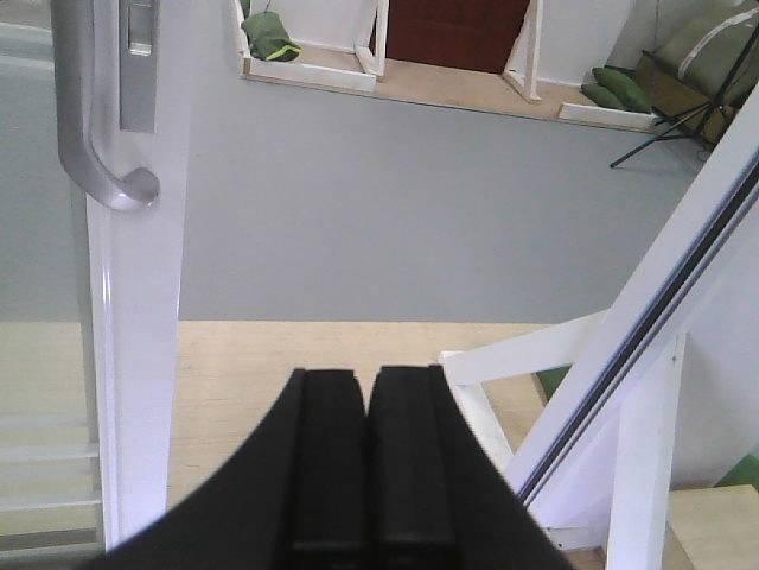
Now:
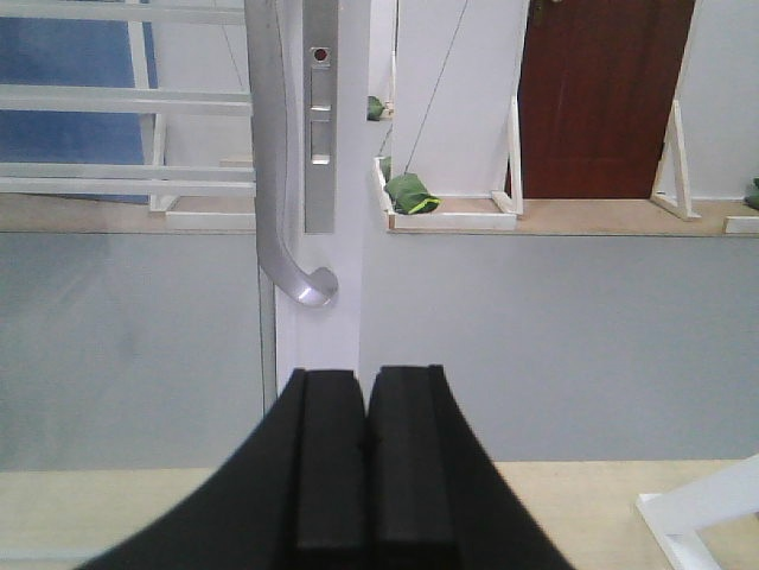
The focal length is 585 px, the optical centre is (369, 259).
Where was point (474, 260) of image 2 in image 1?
[330, 120]
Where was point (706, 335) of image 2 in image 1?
[522, 214]
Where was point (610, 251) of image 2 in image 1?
[457, 124]
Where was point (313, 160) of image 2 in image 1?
[131, 49]
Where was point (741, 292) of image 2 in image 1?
[559, 176]
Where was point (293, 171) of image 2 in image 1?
[105, 63]
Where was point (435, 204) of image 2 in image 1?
[295, 54]
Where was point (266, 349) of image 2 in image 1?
[77, 245]
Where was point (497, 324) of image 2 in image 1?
[343, 190]
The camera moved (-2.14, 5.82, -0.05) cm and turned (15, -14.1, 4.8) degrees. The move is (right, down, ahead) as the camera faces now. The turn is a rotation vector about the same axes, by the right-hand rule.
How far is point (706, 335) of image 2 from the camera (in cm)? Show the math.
Same point in image 1: (522, 214)
Lens distortion: small
With the camera's turn undone = (522, 214) rotated by (-15, 14.1, -4.8) degrees = (695, 352)
Parallax in y = 352 − 335 = 17 px
Pixels from centre = 352 − 259 = 93 px
Depth = (focal length × move down − pixels from centre × move ahead) ÷ parallax = (585 × 5.82 − 93 × (-0.05)) ÷ 17 = (3404.7 − (-4.65)) ÷ 17 = 3409.35 ÷ 17 = 200.5 cm
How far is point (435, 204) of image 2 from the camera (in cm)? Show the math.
Same point in image 1: (295, 54)
Lens distortion: small
With the camera's turn undone = (295, 54) rotated by (-15, 14.1, -4.8) degrees = (431, 216)
Parallax in y = 216 − 204 = 12 px
Pixels from centre = 216 − 259 = -43 px
Depth = (focal length × move down − pixels from centre × move ahead) ÷ parallax = (585 × 5.82 − (-43) × (-0.05)) ÷ 12 = (3404.7 − 2.15) ÷ 12 = 3402.55 ÷ 12 = 283.5 cm
